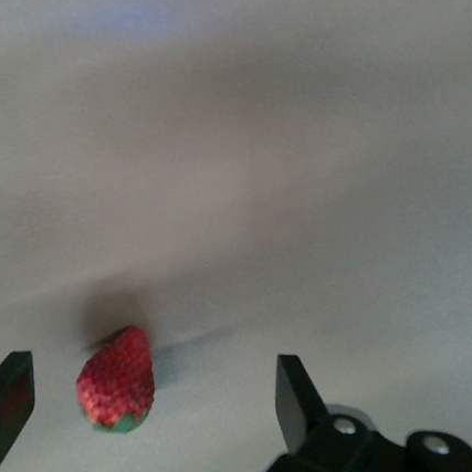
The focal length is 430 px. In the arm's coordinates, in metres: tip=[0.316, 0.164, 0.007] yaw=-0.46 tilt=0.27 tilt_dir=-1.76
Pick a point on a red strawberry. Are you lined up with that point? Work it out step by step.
Red strawberry: at (114, 383)
Spot straight below the gripper: (157, 330)
Error right in the image ≈ -0.017 m
Error up in the image ≈ -0.008 m
Image right, in the arm's axes = (cos(yaw), sin(yaw)) = (cos(-0.46), sin(-0.46)) = (0.896, -0.444)
Image up, in the arm's axes = (-sin(yaw), cos(yaw)) = (0.444, 0.896)
Move = error right · image right + error up · image up = -0.017 · (0.896, -0.444) + (-0.008) · (0.444, 0.896) = (-0.019, 0.000) m
Goal = tip + move = (0.316, 0.164) + (-0.019, 0.000) = (0.297, 0.164) m
Length of the move = √((-0.019)² + 0.000²) = 0.019 m
Lined up (within 0.02 m)? 0.019 < 0.02, so yes
